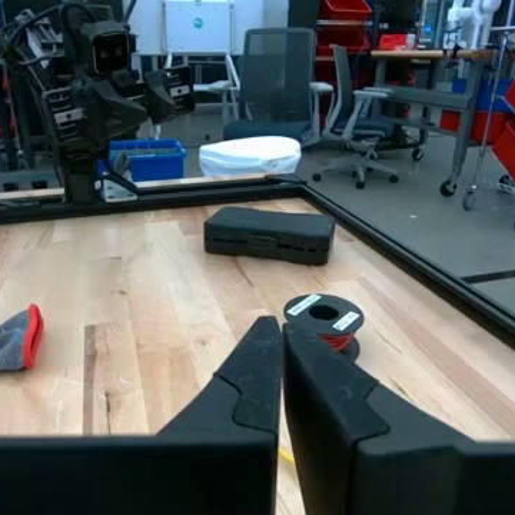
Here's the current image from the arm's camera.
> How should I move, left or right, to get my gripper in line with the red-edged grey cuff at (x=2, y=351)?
Left.
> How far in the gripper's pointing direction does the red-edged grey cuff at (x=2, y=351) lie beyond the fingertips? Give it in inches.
9.0in.
